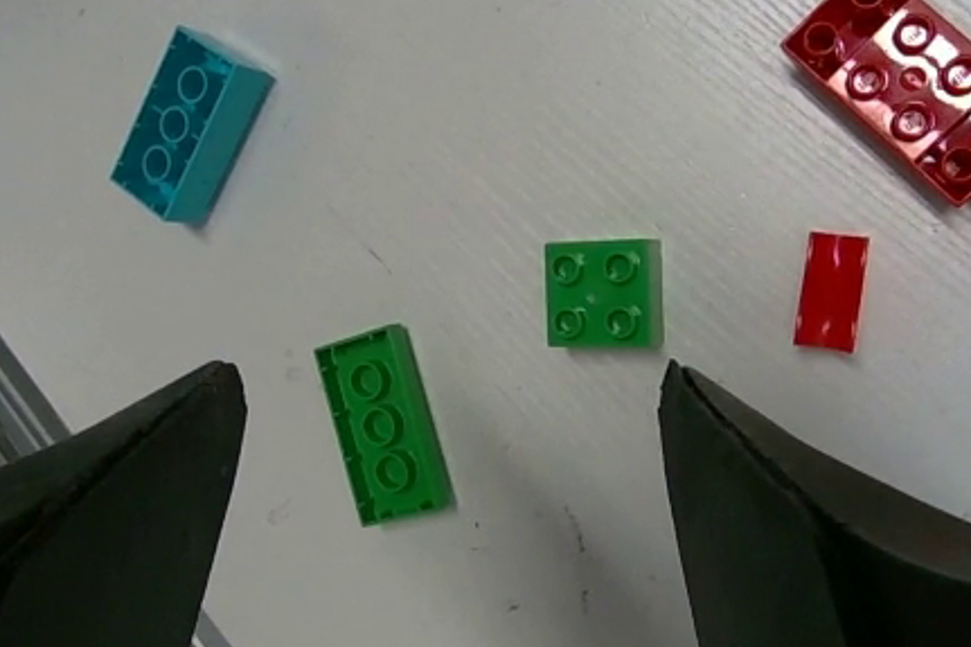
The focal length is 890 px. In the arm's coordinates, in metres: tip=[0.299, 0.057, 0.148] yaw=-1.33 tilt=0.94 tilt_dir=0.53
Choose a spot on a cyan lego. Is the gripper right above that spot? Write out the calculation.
Cyan lego: pixel (203, 104)
Going straight down, the gripper lands at: (616, 345)
Offset right in the picture ≈ -0.151 m
Offset up in the picture ≈ 0.082 m
Picture right, in the arm's axes = (cos(yaw), sin(yaw)) = (cos(-1.33), sin(-1.33)) = (0.238, -0.971)
Picture up, in the arm's axes = (-sin(yaw), cos(yaw)) = (0.971, 0.238)
Move = offset right * picture right + offset up * picture up = -0.151 * (0.238, -0.971) + 0.082 * (0.971, 0.238) = (0.044, 0.166) m
Goal = tip + move = (0.299, 0.057) + (0.044, 0.166) = (0.343, 0.223) m
Length of the move = sqrt(0.044^2 + 0.166^2) = 0.172 m
Lined up (within 0.02 m)? 0.172 >= 0.02, so no
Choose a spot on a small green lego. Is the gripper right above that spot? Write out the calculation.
Small green lego: pixel (604, 285)
Going straight down, the gripper lands at: (616, 345)
Offset right in the picture ≈ -0.003 m
Offset up in the picture ≈ 0.017 m
Picture right, in the arm's axes = (cos(yaw), sin(yaw)) = (cos(-1.33), sin(-1.33)) = (0.238, -0.971)
Picture up, in the arm's axes = (-sin(yaw), cos(yaw)) = (0.971, 0.238)
Move = offset right * picture right + offset up * picture up = -0.003 * (0.238, -0.971) + 0.017 * (0.971, 0.238) = (0.016, 0.007) m
Goal = tip + move = (0.299, 0.057) + (0.016, 0.007) = (0.315, 0.064) m
Length of the move = sqrt(0.016^2 + 0.007^2) = 0.017 m
Lined up (within 0.02 m)? 0.017 < 0.02, so yes
